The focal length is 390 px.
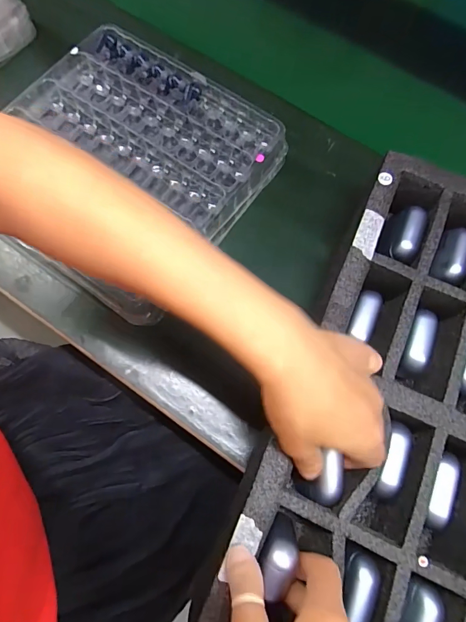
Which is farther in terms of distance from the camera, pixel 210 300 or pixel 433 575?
pixel 433 575

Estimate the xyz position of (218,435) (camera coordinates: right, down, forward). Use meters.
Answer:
(-0.014, 0.116, 0.357)

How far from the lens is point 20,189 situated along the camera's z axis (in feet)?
0.679

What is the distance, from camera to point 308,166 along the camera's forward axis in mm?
461

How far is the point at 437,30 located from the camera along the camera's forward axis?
0.672 m

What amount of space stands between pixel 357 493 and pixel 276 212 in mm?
298

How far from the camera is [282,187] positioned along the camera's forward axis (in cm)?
45.7

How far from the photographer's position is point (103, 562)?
0.356 m

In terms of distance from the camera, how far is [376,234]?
345 millimetres

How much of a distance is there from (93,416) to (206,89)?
0.391 metres

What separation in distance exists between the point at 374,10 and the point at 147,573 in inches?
35.69

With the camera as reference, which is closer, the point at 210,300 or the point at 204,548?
the point at 210,300

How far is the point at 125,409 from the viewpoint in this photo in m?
0.469

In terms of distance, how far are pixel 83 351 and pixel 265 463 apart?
0.693 ft

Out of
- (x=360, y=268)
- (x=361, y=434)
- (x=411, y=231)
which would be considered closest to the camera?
(x=361, y=434)

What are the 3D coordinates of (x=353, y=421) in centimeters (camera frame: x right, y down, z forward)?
(7.2, 6.7, 23.5)

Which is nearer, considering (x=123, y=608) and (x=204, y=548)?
(x=123, y=608)

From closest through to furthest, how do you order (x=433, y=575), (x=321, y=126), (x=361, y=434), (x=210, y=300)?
(x=210, y=300) → (x=361, y=434) → (x=433, y=575) → (x=321, y=126)

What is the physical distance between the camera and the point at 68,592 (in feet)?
1.086

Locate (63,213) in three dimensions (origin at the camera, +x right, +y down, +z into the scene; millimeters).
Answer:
(-94, -54, 210)

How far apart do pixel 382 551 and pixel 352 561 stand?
0.104 ft

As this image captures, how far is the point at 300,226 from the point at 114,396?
29.9 centimetres

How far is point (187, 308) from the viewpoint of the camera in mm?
211
